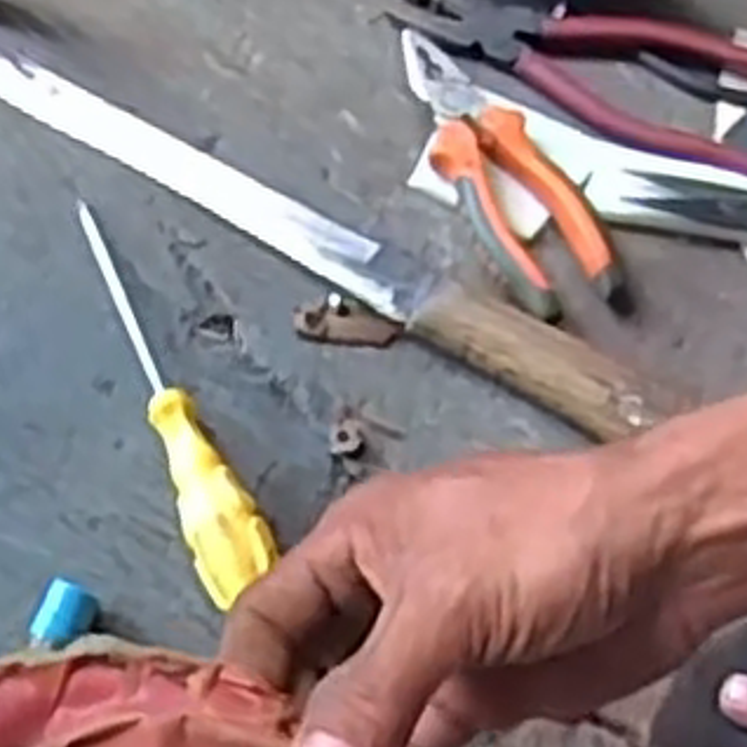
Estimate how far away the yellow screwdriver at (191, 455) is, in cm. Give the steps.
Edge pixels: (88, 206), (225, 613)
Real span across the line of sight ~ 19.0 cm
Span in the image = sqrt((225 - 88)**2 + (613 - 206)**2) = 429 px
Focal length ~ 1480 px
Depth = focal length * real span / span in the image = 1480 * 19.0 / 429 = 65.5 cm
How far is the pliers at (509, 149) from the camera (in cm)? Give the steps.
Edge pixels: (403, 30), (626, 313)
Real span across the line of sight ~ 17.1 cm
Span in the image = sqrt((626 - 403)**2 + (313 - 30)**2) = 360 px
Depth = focal length * real span / span in the image = 1480 * 17.1 / 360 = 70.3 cm
